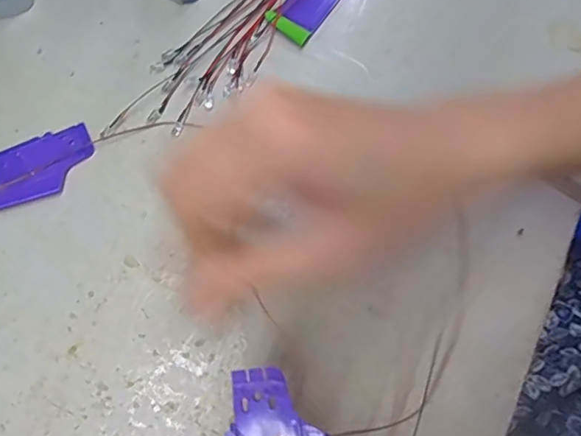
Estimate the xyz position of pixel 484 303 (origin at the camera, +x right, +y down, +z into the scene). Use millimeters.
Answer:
(109, 49, 319)

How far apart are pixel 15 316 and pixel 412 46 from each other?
0.29m

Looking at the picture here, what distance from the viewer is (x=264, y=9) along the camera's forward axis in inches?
13.59

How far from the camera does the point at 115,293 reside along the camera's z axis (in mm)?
302

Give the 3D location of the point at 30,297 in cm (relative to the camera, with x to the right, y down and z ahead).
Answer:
(-15.1, 4.6, 29.8)

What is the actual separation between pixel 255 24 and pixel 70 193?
0.518 feet

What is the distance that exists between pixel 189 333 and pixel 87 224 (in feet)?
0.29

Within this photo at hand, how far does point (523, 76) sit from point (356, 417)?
0.23 m

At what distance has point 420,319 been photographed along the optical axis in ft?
1.04

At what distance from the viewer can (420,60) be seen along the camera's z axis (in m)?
0.35

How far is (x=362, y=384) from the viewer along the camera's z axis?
303 millimetres

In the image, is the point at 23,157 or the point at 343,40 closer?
the point at 23,157

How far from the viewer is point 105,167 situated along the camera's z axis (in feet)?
1.04

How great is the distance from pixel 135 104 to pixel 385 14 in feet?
0.56

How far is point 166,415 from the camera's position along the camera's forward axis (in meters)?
0.29

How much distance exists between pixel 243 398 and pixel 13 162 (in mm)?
204

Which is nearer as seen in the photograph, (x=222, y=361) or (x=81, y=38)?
(x=222, y=361)

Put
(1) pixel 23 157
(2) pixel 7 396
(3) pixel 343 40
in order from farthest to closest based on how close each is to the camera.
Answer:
(3) pixel 343 40 → (1) pixel 23 157 → (2) pixel 7 396

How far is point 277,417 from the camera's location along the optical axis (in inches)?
8.68

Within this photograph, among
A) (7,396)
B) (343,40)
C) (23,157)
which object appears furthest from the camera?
(343,40)

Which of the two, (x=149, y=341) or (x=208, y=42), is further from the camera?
(x=208, y=42)

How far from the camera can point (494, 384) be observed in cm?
31.0

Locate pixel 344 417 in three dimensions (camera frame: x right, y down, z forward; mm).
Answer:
(28, 109, 296)
